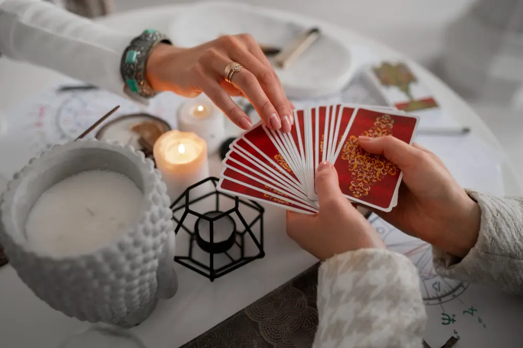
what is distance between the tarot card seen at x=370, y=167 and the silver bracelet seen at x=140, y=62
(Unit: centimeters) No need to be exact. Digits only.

27

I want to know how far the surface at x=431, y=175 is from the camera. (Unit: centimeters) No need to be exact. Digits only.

45

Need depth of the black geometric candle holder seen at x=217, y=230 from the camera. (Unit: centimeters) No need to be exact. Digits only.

48

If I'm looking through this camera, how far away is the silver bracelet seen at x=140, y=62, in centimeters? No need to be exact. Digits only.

56

